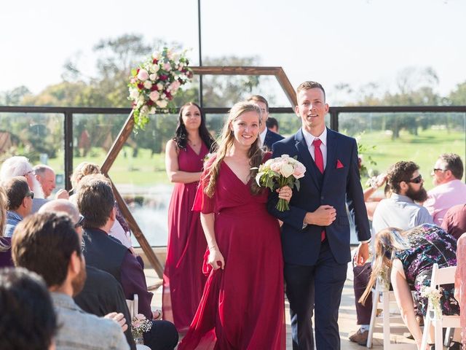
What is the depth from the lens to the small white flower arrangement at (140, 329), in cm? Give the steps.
Opposite edges: (141, 314), (141, 344)
Physical size parallel to the image plane ~ 15.7 cm
Size in pixels = 344 - 314 = 30 px
Focal length ~ 770 px
Depth = focal length * physical size / size in pixels = 770 * 15.7 / 30 = 403.0 cm
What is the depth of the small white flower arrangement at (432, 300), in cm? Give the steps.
Opposite edges: (433, 287), (434, 316)
Physical size parallel to the image plane ~ 19.0 cm
Size in pixels = sqrt((434 - 433)**2 + (316 - 287)**2) = 29 px
Depth = focal length * physical size / size in pixels = 770 * 19.0 / 29 = 504.5 cm
